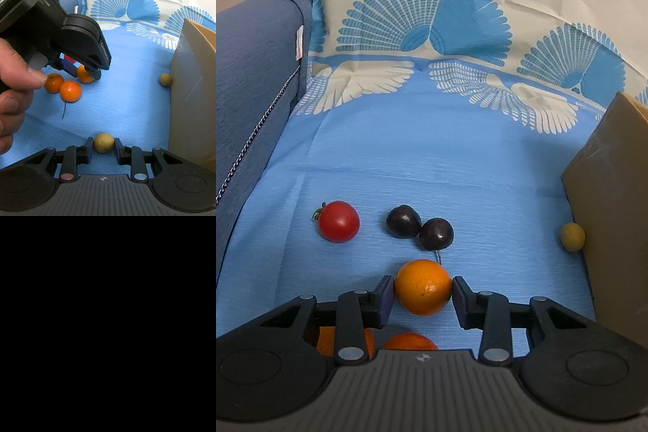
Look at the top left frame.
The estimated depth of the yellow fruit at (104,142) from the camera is 12.9 cm.
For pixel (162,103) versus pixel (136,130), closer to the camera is pixel (136,130).
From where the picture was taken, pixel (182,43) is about 19.3 cm away.
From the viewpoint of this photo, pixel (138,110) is 19.8 cm away.
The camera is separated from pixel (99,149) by 13.1 cm.
